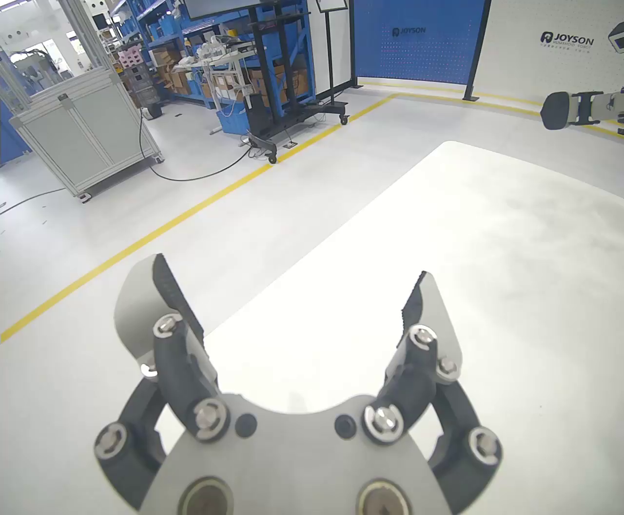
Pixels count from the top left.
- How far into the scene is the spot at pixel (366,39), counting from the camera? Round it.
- Around 2.8m.
